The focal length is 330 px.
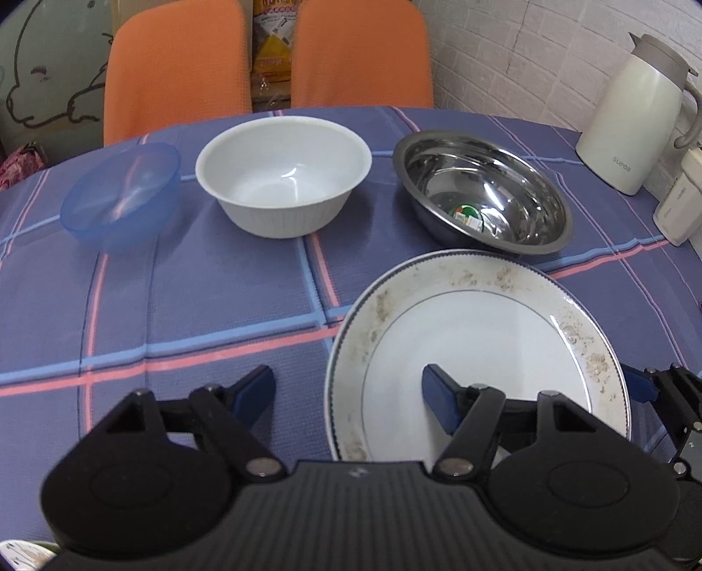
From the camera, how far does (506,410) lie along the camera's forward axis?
0.09 meters

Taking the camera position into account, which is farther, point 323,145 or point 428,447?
point 323,145

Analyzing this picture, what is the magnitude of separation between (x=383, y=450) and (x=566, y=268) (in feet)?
0.70

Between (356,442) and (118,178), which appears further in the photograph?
(118,178)

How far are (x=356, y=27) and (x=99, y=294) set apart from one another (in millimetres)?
788

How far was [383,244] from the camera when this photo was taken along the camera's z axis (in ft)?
0.73

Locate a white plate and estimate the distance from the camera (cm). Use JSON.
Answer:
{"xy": [478, 334], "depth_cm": 18.0}

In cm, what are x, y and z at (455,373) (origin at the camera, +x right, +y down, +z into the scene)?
(5.0, 4.4, 16.7)

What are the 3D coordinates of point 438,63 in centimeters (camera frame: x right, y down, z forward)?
(25.2, -75.6, 87.1)

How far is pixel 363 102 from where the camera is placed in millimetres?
725

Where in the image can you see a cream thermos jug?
(636, 114)

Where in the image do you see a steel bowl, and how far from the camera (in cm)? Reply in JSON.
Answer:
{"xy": [483, 191], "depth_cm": 24.7}

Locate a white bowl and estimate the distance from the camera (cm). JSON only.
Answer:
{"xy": [283, 174], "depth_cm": 23.8}

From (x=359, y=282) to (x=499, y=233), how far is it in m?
0.12

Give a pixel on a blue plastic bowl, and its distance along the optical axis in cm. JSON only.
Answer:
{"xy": [121, 193], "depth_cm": 22.0}

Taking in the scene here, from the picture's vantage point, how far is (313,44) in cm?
59.2

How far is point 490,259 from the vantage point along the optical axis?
0.19m

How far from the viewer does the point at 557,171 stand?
13.52 inches

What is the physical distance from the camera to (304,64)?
2.015 ft

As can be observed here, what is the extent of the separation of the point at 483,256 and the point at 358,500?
165 mm

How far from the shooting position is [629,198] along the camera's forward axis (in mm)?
362

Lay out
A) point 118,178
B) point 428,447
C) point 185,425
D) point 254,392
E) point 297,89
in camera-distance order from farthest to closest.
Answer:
point 297,89, point 118,178, point 428,447, point 254,392, point 185,425
